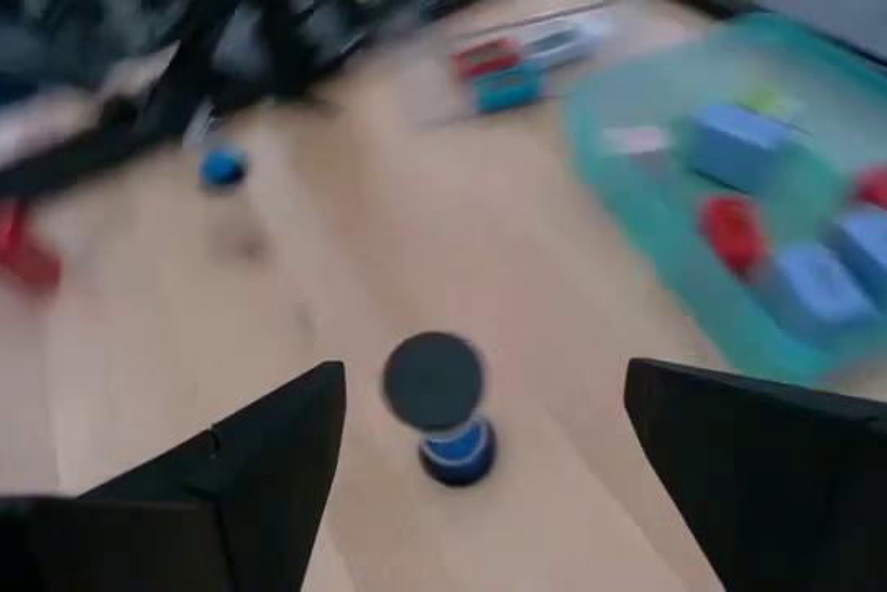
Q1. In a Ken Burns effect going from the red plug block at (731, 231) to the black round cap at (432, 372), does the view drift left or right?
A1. left

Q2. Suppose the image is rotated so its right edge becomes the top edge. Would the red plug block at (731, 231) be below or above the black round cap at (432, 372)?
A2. above

